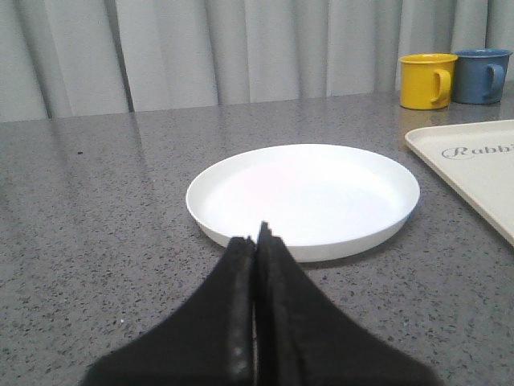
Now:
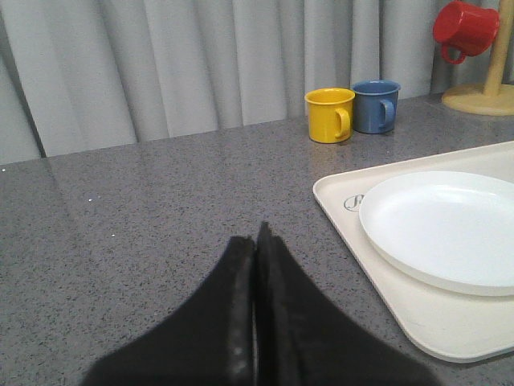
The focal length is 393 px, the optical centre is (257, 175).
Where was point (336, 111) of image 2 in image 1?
[436, 71]
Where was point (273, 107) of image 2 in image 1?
[360, 78]
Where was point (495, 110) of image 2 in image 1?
out of view
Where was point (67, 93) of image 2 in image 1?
[161, 48]
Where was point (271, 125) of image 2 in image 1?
[356, 97]
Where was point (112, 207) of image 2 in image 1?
[191, 145]
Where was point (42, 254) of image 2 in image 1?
[122, 172]
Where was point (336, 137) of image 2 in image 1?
[432, 102]
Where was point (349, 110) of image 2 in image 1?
[451, 72]
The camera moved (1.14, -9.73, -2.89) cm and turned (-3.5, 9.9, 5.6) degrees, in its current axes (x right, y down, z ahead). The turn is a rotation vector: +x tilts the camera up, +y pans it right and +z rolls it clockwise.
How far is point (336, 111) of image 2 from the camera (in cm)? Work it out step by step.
In image 1: (436, 71)
Lens distortion: small
Without the rotation = (436, 71) rotated by (3.5, -9.9, -5.6) degrees = (350, 39)
Parallax in y = 39 - 111 = -72 px
Pixels from centre = 39 - 175 = -136 px
Depth = (focal length * move down - pixels from centre * move ahead) / parallax = (393 * (-9.73) - (-136) * (-2.89)) / (-72) = (-3823.89 - 393.04) / (-72) = -4216.93 / (-72) = 58.6 cm
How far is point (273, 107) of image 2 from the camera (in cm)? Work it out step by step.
In image 1: (360, 78)
Lens distortion: small
Without the rotation = (360, 78) rotated by (3.5, -9.9, -5.6) degrees = (280, 49)
Parallax in y = 49 - 107 = -58 px
Pixels from centre = 49 - 175 = -126 px
Depth = (focal length * move down - pixels from centre * move ahead) / parallax = (393 * (-9.73) - (-126) * (-2.89)) / (-58) = (-3823.89 - 364.14) / (-58) = -4188.03 / (-58) = 72.2 cm
